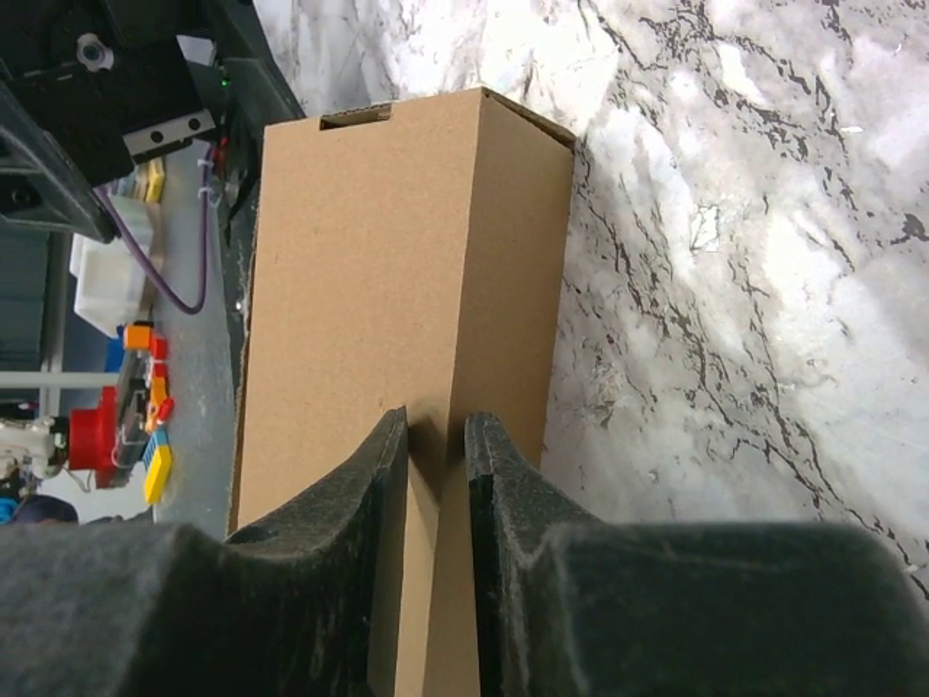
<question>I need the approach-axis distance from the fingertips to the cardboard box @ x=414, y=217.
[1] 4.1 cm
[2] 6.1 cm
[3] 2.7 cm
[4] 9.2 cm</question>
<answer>[1] 4.1 cm</answer>
